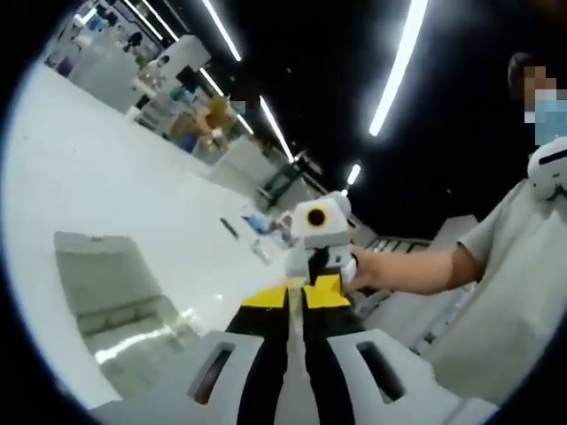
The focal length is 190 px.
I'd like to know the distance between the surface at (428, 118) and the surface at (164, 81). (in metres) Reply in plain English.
Between the surface at (428, 118) and the surface at (164, 81), the distance is 4.60 meters.
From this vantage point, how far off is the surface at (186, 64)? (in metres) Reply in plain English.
From the viewpoint of this photo, the surface at (186, 64) is 2.63 meters away.
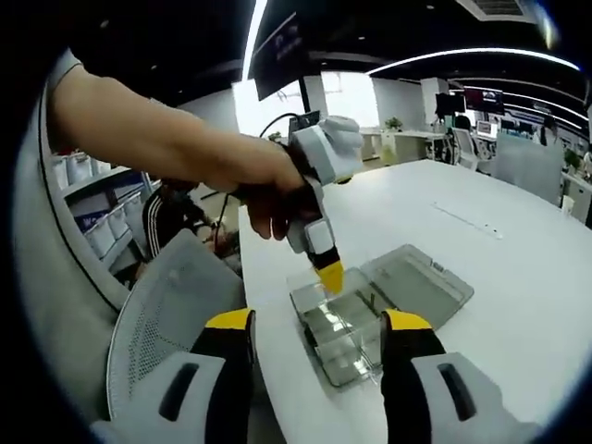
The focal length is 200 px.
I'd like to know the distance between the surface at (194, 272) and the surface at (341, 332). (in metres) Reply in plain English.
Between the surface at (194, 272) and the surface at (341, 332), the distance is 0.26 meters.
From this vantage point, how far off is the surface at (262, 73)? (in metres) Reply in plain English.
From the viewpoint of this photo, the surface at (262, 73) is 0.84 meters away.
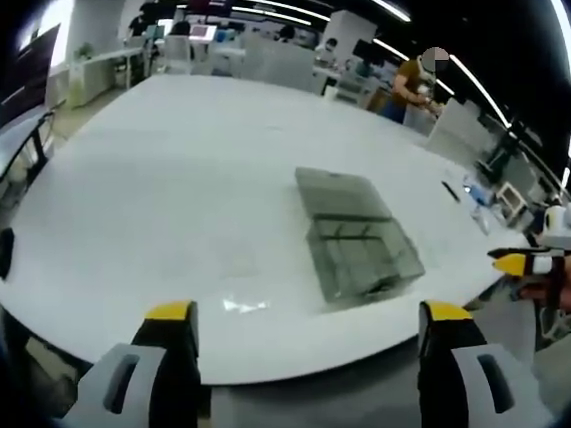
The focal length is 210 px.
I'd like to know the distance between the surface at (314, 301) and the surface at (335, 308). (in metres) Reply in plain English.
Between the surface at (314, 301) and the surface at (335, 308), the distance is 0.03 meters.
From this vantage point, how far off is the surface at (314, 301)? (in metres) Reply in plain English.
From the viewpoint of this photo, the surface at (314, 301) is 0.25 meters away.
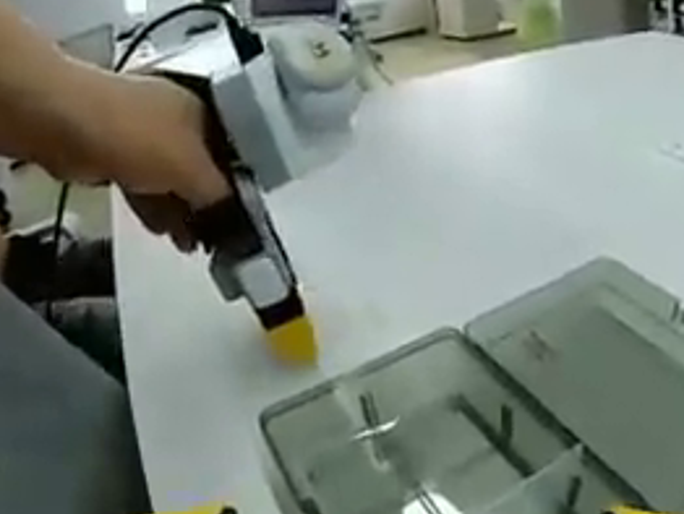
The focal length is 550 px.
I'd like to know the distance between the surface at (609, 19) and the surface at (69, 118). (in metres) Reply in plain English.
Between the surface at (609, 19) and the surface at (69, 118), the distance is 4.39 meters.
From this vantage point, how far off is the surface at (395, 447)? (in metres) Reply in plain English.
From the viewpoint of this photo, the surface at (395, 447) is 0.29 meters away.
